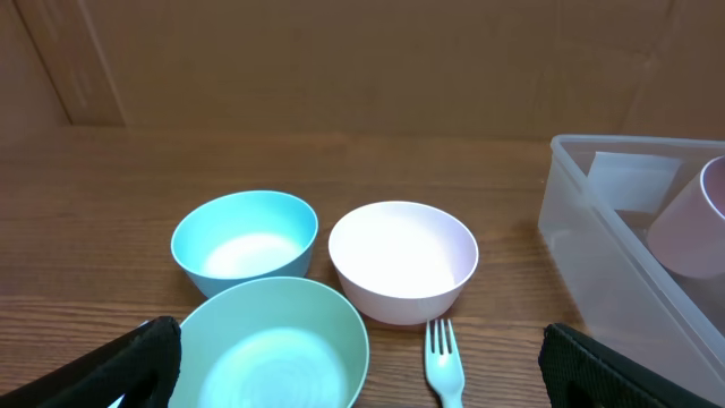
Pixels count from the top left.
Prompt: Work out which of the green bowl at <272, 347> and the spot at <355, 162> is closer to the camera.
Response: green bowl at <272, 347>

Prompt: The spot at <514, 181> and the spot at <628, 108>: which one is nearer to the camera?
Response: spot at <514, 181>

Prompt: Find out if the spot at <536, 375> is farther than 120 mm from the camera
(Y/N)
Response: Y.

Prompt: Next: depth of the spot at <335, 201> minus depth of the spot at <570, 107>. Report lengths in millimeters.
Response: -123

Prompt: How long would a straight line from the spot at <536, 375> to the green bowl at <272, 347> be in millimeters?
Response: 185

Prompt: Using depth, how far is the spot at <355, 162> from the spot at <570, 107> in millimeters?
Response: 342

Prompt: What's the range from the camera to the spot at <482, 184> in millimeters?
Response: 471

